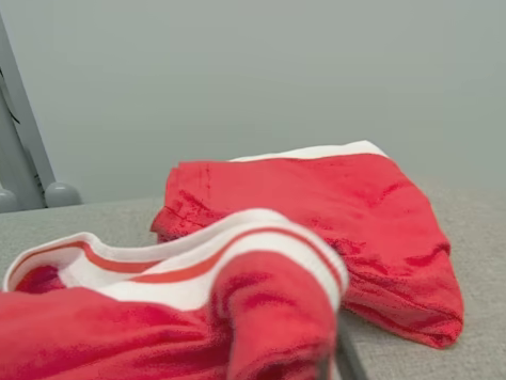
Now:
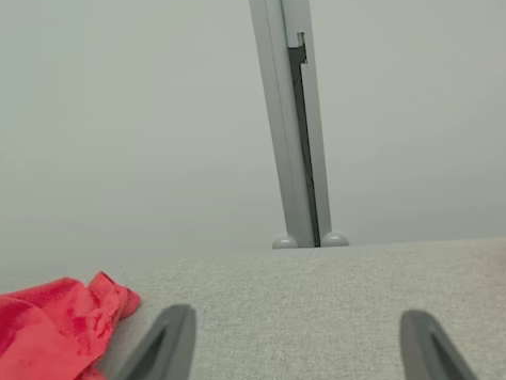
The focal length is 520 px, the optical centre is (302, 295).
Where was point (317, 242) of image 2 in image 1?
[39, 195]
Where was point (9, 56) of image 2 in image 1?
out of view
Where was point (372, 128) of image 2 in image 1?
[76, 59]
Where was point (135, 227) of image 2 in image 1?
out of view
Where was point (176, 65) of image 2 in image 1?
out of view
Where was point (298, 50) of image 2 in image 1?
out of view
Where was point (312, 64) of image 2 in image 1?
out of view
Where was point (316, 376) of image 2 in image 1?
out of view
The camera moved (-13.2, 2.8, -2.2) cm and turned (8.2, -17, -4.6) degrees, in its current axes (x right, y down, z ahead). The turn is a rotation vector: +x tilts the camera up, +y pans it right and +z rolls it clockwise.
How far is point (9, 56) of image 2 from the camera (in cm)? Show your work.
Same point in image 1: out of view, so can't triangulate
Depth by eye ≈ 64.9 cm
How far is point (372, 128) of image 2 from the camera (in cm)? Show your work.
Same point in image 1: (76, 59)
Lens distortion: small
Corrected for the turn = (76, 59) rotated by (-8.2, 17, 4.6) degrees = (264, 148)
Shift in x = 264 - 372 = -108 px
Pixels from centre = 264 - 302 = -38 px
Depth = (focal length × move right - pixels from centre × move ahead) / shift = (520 × (-13.2) - (-38) × (-2.2)) / (-108) = (-6864 - 83.6) / (-108) = -6947.6 / (-108) = 64.3 cm
